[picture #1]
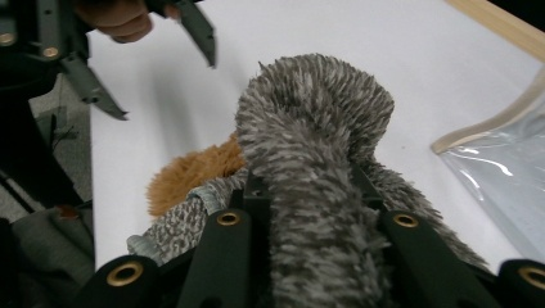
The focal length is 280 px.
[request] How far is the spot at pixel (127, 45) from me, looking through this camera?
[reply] ~392 millimeters
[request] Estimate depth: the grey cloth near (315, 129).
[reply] ~88 millimeters
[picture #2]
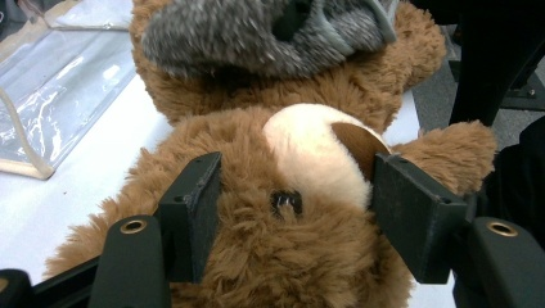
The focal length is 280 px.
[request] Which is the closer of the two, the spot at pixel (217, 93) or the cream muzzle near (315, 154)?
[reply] The cream muzzle near (315, 154)
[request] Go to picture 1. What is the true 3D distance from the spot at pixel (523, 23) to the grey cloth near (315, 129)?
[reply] ~458 millimeters
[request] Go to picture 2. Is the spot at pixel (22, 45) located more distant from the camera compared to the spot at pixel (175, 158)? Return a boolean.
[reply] True
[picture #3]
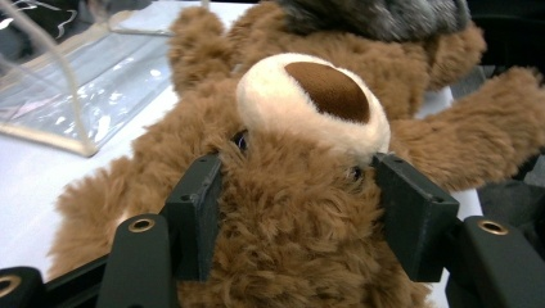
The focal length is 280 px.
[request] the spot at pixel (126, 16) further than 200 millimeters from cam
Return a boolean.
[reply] True
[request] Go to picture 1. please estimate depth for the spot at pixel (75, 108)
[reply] ~1334 millimeters
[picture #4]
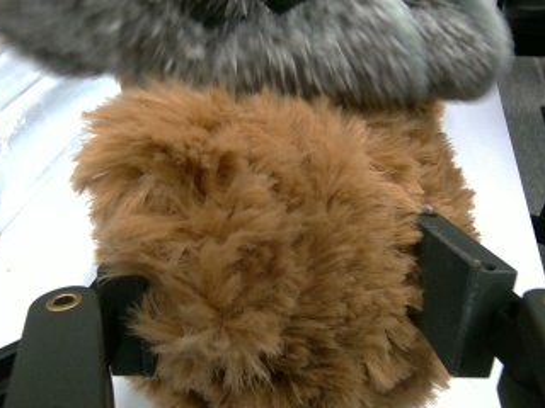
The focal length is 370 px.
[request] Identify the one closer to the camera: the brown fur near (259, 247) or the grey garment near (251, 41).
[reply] The brown fur
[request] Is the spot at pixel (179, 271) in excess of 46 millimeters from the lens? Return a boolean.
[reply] True
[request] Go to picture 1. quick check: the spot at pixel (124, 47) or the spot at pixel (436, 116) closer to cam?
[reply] The spot at pixel (436, 116)
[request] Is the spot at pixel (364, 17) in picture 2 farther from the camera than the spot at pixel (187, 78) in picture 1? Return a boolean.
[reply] False
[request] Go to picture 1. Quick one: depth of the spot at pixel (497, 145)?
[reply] ~260 millimeters
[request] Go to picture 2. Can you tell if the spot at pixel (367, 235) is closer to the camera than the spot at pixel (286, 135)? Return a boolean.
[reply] True
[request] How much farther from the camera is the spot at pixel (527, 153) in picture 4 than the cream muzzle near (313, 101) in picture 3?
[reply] 1064 millimeters
